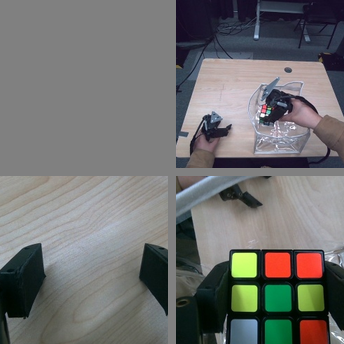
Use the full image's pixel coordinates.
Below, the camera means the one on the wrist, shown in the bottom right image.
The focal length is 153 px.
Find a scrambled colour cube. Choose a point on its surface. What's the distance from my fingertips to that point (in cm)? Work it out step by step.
Where the fingertips would meet: at (273, 268), depth: about 11.2 cm
Scrambled colour cube: at (278, 295), depth: about 8.6 cm
Forward = object depth - fingertip depth = 8.6 - 11.2 = -2.6 cm
Right of the fingertips: about 0.1 cm
Down from the fingertips: about 1.4 cm
Total distance = sqrt(forward^2 + right^2 + down^2) = sqrt((-2.6)^2 + 0.1^2 + 1.4^2) = 3.0 cm
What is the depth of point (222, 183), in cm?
9.3
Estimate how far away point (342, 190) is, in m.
0.296
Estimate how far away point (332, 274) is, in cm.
8.3
